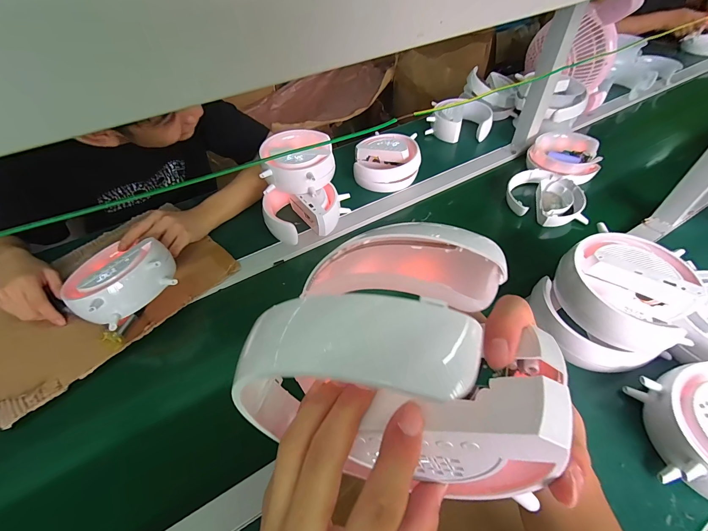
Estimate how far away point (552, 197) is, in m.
0.656
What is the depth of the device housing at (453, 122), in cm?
85.8
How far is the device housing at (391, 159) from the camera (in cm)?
73.9
